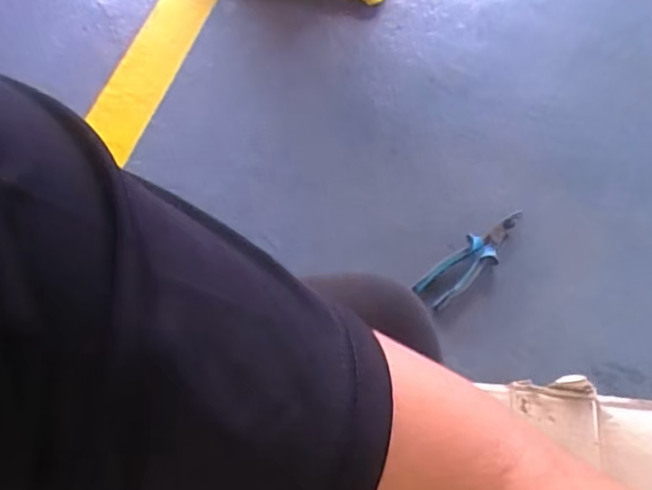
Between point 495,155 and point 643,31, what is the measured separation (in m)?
0.36

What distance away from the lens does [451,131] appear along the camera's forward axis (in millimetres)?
947

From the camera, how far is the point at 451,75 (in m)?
0.97

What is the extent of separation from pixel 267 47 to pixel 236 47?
5.8 centimetres

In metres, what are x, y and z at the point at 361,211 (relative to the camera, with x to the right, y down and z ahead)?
(0.055, -0.052, 0.872)

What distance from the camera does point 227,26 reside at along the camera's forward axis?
1.09 metres

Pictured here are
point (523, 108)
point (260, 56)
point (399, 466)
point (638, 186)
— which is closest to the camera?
point (399, 466)

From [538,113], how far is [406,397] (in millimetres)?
870

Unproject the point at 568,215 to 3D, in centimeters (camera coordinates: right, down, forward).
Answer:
(36.6, -4.4, 85.6)

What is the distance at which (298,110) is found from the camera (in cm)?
95.8

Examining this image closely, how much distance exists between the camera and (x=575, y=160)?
0.91 metres

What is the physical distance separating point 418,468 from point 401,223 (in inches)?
27.47

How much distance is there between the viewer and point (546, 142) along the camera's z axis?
93.0 centimetres

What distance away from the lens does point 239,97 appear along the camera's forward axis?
3.207 ft

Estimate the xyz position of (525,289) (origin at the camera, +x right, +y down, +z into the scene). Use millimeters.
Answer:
(280, 63, 797)

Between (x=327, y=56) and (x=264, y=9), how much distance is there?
17.3cm

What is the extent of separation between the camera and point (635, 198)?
0.86 metres

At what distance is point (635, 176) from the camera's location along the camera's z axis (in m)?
0.88

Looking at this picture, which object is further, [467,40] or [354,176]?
[467,40]

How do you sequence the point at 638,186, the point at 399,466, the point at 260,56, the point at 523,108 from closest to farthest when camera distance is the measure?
the point at 399,466, the point at 638,186, the point at 523,108, the point at 260,56

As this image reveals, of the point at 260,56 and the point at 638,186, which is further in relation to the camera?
the point at 260,56

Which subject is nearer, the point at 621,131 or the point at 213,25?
the point at 621,131

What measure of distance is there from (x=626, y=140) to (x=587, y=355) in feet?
1.22
